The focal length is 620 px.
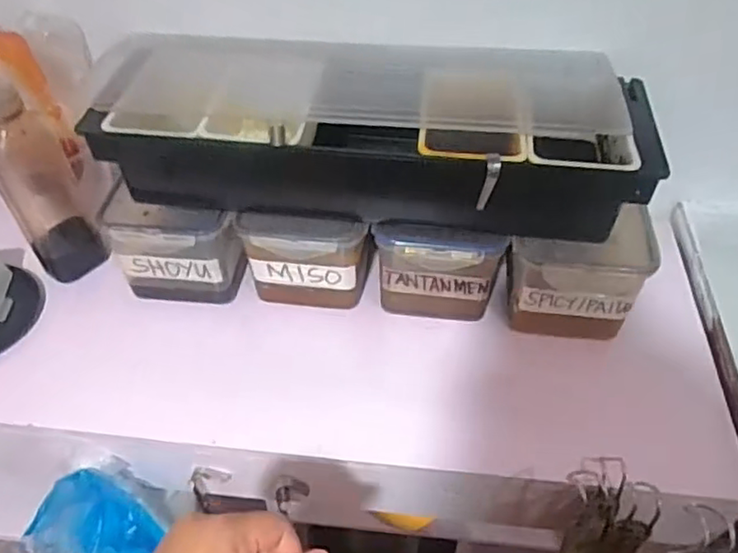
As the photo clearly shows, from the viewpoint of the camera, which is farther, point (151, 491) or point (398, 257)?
point (151, 491)

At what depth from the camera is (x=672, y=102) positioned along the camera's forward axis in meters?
0.702

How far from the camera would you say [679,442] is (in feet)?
1.931

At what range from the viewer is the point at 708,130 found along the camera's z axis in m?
0.687

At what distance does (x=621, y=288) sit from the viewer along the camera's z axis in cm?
54.8

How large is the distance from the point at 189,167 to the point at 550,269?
34.6cm

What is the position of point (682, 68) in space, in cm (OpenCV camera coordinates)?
(34.6, -22.9, 68.3)

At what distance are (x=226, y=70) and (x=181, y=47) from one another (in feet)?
0.219

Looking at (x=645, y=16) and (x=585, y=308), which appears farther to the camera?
(x=645, y=16)

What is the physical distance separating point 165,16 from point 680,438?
2.273ft

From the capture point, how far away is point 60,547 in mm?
562

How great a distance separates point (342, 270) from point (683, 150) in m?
0.425

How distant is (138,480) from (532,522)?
0.396m

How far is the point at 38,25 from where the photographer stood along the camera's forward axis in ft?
2.046

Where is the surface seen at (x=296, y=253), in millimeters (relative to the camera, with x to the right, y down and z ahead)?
(-68, -21, 578)

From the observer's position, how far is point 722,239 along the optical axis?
680 millimetres

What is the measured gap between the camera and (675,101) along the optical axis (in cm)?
70.0

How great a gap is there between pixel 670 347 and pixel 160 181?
0.532 metres

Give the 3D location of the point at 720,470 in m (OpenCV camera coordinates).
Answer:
(0.309, 0.170, 0.544)

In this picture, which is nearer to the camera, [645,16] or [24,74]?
[24,74]

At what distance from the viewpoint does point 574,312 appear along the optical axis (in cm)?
58.6
